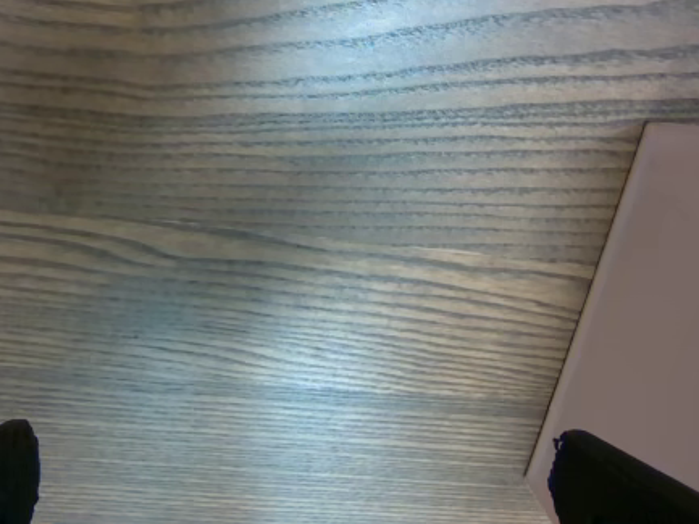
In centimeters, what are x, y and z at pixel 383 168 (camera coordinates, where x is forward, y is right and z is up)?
(20.3, 1.2, 3.6)

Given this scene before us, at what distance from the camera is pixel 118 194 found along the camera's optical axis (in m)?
0.190

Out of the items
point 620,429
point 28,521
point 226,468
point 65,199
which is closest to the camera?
point 28,521

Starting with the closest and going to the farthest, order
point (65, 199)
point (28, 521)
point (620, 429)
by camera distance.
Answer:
point (28, 521) → point (65, 199) → point (620, 429)

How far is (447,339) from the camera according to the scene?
0.783 ft

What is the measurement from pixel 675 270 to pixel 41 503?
11.44 inches

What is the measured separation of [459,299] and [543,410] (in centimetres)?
8.0

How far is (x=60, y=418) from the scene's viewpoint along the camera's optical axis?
0.729ft

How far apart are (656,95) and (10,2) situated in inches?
9.19

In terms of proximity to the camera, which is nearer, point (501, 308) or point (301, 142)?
point (301, 142)

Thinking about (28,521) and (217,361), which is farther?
(217,361)

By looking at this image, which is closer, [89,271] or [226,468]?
[89,271]

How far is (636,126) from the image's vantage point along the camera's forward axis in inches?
8.43

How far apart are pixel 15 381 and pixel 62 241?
0.232ft

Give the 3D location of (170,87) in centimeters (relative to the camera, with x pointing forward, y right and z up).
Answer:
(17.9, -6.3, 6.1)

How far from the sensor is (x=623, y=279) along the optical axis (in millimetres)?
221

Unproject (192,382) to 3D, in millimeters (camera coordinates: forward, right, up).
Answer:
(226, -69, -54)

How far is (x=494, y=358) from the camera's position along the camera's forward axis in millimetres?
247

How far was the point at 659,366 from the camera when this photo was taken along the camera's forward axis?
0.652 ft

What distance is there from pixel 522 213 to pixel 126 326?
0.169 metres

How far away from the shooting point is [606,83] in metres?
0.205

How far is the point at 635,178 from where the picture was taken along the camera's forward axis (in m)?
0.218

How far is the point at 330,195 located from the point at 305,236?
0.019 metres
